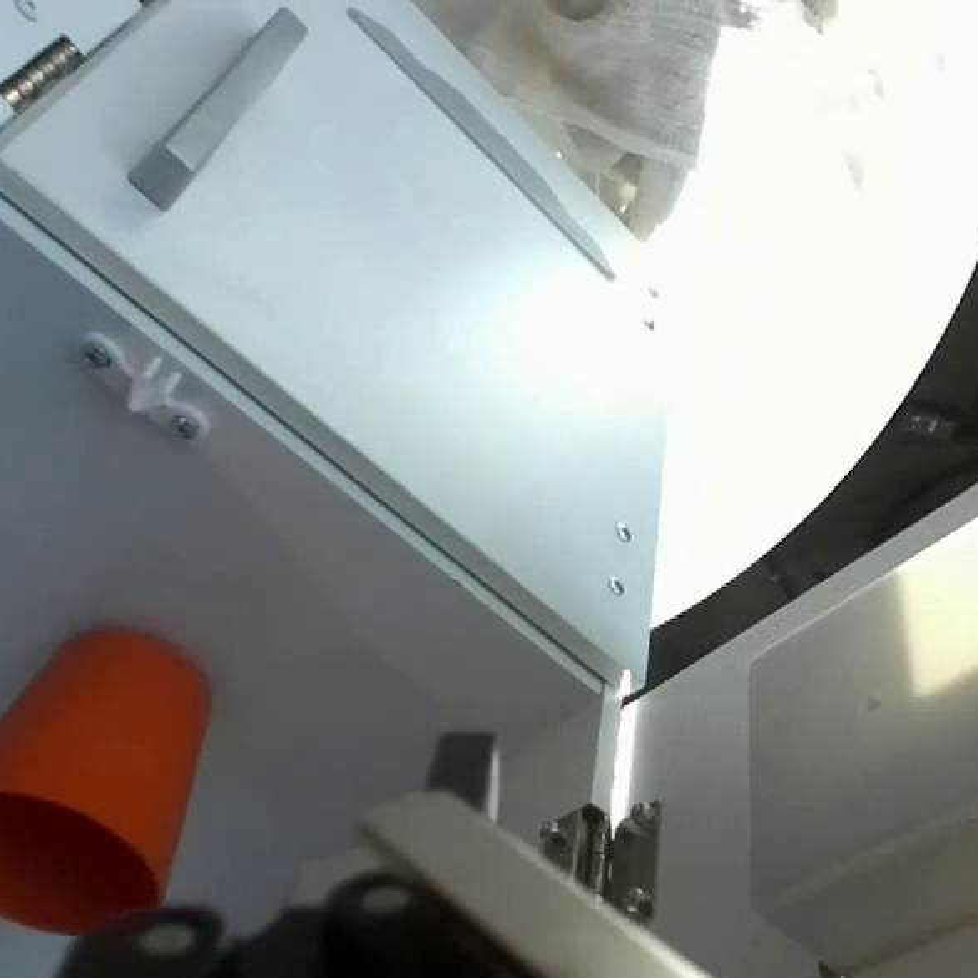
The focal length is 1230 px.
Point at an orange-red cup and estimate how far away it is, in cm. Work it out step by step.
Location: (79, 786)
Edge pixels: (2, 716), (173, 859)
Apparent span = √((173 − 2)² + (859 − 716)²) = 223 px
Actual span ≈ 7.2 cm
Depth = focal length × actual span / apparent span = 1230 × 7.2 / 223 = 39.7 cm
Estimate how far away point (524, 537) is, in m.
0.423
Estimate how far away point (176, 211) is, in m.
0.365
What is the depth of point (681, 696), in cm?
41.1
